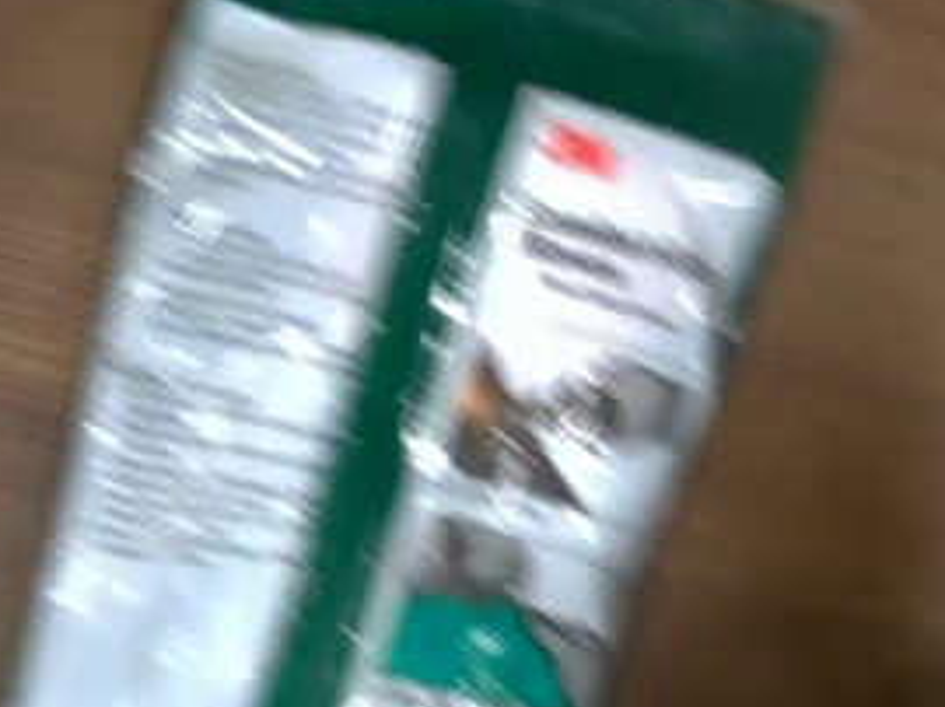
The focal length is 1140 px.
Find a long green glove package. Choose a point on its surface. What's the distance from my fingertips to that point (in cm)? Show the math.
Where the fingertips would meet: pixel (494, 676), depth ≈ 9.5 cm
Long green glove package: pixel (470, 155), depth ≈ 24.1 cm
Forward = object depth - fingertip depth = 24.1 - 9.5 = 14.6 cm
Right of the fingertips ≈ -0.6 cm
Down from the fingertips ≈ -5.9 cm
Straight-line distance = sqrt(forward^2 + right^2 + down^2) = sqrt(14.6^2 + (-0.6)^2 + (-5.9)^2) = 15.8 cm
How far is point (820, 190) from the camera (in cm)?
27.4
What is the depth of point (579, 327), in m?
0.249
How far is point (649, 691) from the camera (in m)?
0.272
